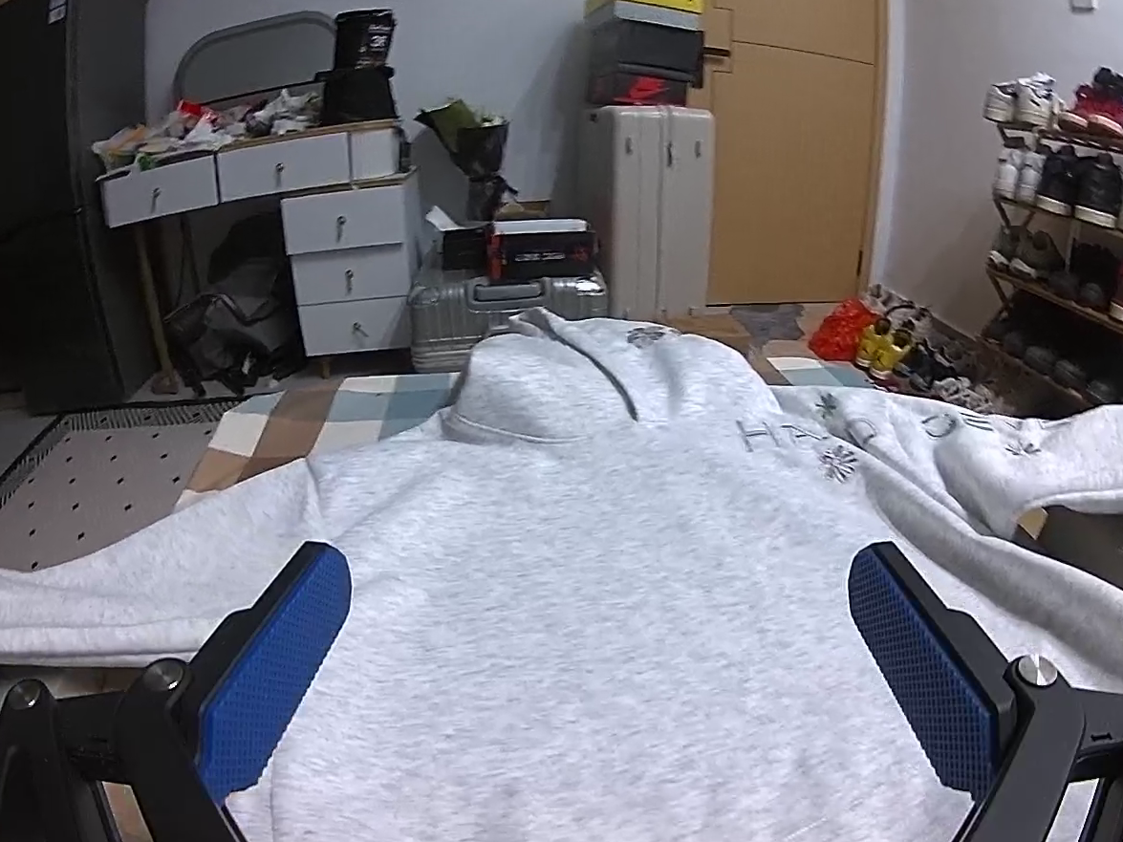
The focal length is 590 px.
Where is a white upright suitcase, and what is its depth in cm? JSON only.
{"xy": [647, 205], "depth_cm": 146.0}
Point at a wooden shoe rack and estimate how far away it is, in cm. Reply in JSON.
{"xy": [1094, 245], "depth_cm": 105.5}
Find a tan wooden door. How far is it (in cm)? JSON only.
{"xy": [779, 45], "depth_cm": 180.5}
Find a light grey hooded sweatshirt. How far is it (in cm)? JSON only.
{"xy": [580, 636], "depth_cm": 32.0}
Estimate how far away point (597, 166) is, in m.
1.555
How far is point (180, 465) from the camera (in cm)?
111.6
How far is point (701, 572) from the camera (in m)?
0.366
